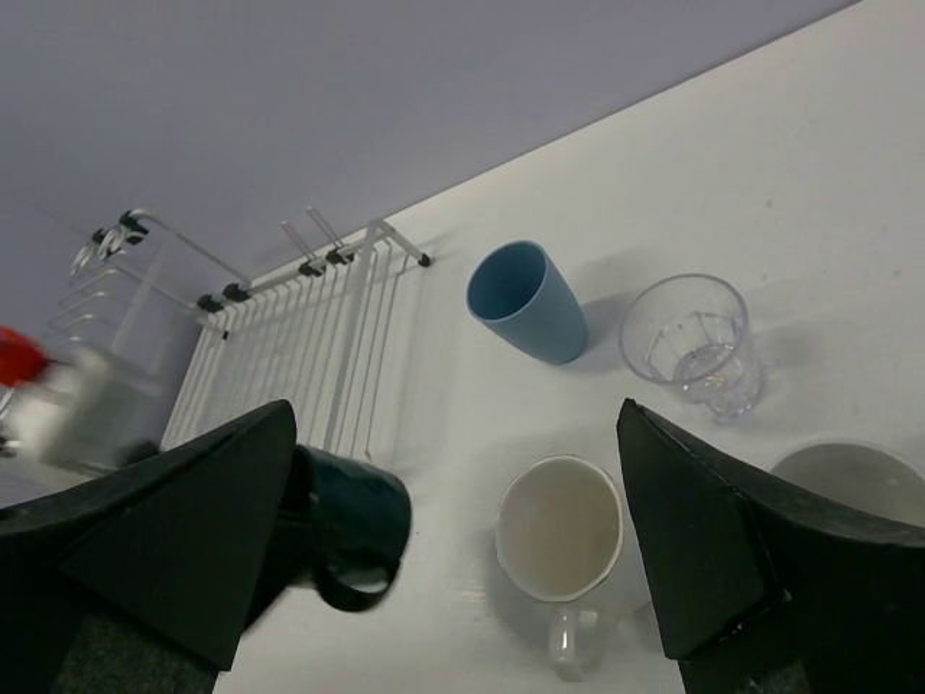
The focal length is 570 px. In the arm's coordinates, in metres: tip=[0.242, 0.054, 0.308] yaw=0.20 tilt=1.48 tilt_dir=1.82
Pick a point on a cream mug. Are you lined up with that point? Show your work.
Cream mug: pixel (567, 542)
Going straight down, the gripper lands at: (740, 595)
Offset right in the image ≈ -0.083 m
Offset up in the image ≈ 0.030 m
Image right, in the arm's axes = (cos(yaw), sin(yaw)) = (cos(0.20), sin(0.20)) = (0.980, 0.199)
Image up, in the arm's axes = (-sin(yaw), cos(yaw)) = (-0.199, 0.980)
Move = offset right × image right + offset up × image up = -0.083 × (0.980, 0.199) + 0.030 × (-0.199, 0.980) = (-0.087, 0.013) m
New position = tip + move = (0.242, 0.054) + (-0.087, 0.013) = (0.155, 0.067) m
Length of the move = √((-0.087)² + 0.013²) = 0.088 m
Lined up (within 0.02 m)? 0.088 ≥ 0.02, so no
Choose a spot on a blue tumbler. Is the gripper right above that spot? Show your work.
Blue tumbler: pixel (506, 297)
Going straight down, the gripper lands at: (740, 595)
Offset right in the image ≈ -0.123 m
Offset up in the image ≈ 0.253 m
Image right, in the arm's axes = (cos(yaw), sin(yaw)) = (cos(0.20), sin(0.20)) = (0.980, 0.199)
Image up, in the arm's axes = (-sin(yaw), cos(yaw)) = (-0.199, 0.980)
Move = offset right × image right + offset up × image up = -0.123 × (0.980, 0.199) + 0.253 × (-0.199, 0.980) = (-0.171, 0.223) m
New position = tip + move = (0.242, 0.054) + (-0.171, 0.223) = (0.071, 0.277) m
Length of the move = √((-0.171)² + 0.223²) = 0.281 m
Lined up (within 0.02 m)? 0.281 ≥ 0.02, so no
